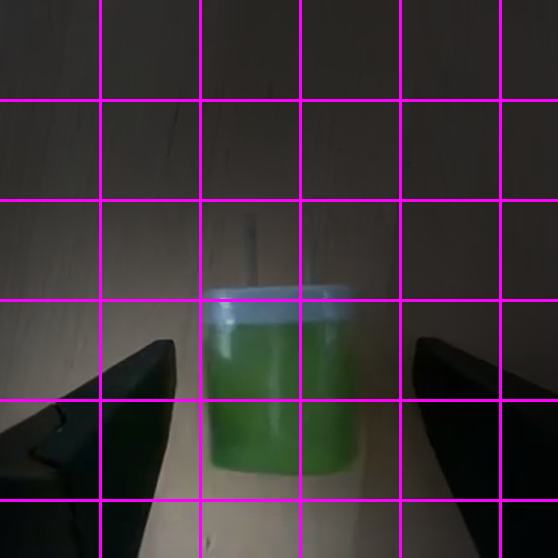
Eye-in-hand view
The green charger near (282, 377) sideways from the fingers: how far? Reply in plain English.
I need to move sideways to line up with the green charger near (282, 377), and the move is 5 millimeters left.
